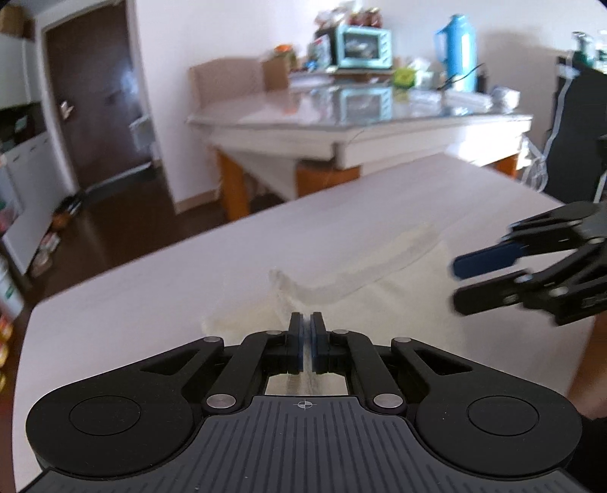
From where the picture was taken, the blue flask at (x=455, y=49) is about 78 centimeters away.
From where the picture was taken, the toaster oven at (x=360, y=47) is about 157 centimeters away.
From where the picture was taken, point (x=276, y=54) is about 152 centimeters away.
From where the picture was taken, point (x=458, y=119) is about 50 centimeters away.
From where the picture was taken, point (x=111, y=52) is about 196 centimeters away.
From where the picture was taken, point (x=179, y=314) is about 24 centimeters away.
